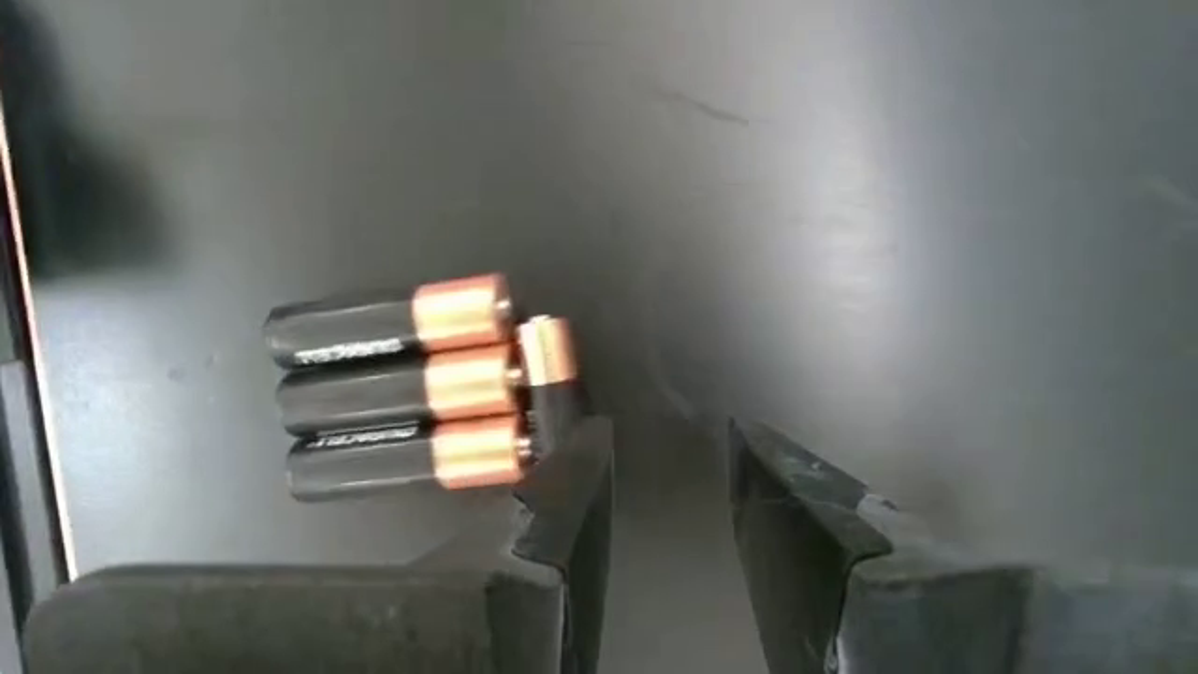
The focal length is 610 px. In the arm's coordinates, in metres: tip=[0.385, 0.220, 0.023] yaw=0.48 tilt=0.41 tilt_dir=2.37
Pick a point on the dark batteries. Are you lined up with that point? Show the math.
Dark batteries: at (405, 390)
Where the gripper would land: (665, 431)
Offset right in the image ≈ -0.050 m
Offset up in the image ≈ 0.009 m
Image right, in the arm's axes = (cos(yaw), sin(yaw)) = (cos(0.48), sin(0.48)) = (0.887, 0.462)
Image up, in the arm's axes = (-sin(yaw), cos(yaw)) = (-0.462, 0.887)
Move = offset right × image right + offset up × image up = -0.050 × (0.887, 0.462) + 0.009 × (-0.462, 0.887) = (-0.049, -0.015) m
Goal = tip + move = (0.385, 0.220) + (-0.049, -0.015) = (0.336, 0.205) m
Length of the move = √((-0.049)² + (-0.015)²) = 0.051 m
Lined up (within 0.02 m)? 0.051 ≥ 0.02, so no
